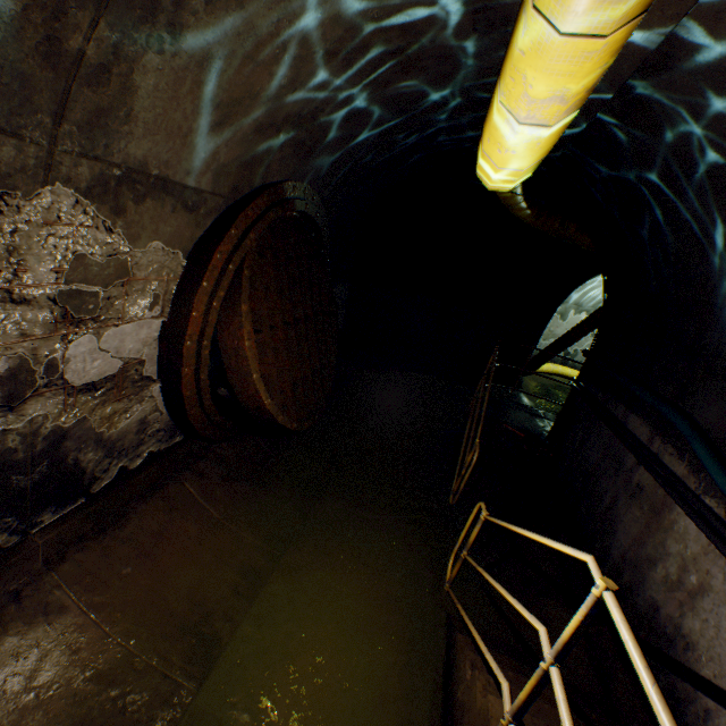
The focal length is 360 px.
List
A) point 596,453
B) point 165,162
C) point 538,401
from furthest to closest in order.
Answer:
point 538,401
point 596,453
point 165,162

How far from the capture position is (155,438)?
3479mm

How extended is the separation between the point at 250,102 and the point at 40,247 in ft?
5.18

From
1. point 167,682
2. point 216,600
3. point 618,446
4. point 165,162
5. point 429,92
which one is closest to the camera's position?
point 165,162

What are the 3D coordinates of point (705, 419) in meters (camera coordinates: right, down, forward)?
(2.97, 0.49, 3.16)

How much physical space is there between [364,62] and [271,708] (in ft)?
15.6

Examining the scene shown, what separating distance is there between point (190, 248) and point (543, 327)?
32.7 feet

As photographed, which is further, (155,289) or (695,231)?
(695,231)

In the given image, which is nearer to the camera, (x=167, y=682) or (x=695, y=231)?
(x=167, y=682)

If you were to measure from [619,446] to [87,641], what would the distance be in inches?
208

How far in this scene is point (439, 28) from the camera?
249 centimetres

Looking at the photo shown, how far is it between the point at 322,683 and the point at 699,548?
3.11 metres

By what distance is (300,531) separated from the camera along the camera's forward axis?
4.17 meters

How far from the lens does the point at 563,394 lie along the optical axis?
13.5m

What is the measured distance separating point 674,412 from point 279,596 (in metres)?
4.07

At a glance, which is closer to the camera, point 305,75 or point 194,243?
point 305,75

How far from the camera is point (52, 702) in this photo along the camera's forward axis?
2184 mm

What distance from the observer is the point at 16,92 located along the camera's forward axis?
148 centimetres

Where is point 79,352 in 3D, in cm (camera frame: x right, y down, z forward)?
(-184, -7, 237)

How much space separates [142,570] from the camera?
298 cm

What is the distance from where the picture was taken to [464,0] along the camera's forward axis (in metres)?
2.24

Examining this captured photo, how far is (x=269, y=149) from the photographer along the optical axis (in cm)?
300

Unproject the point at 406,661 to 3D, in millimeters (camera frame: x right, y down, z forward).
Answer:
(385, 2638, 3203)
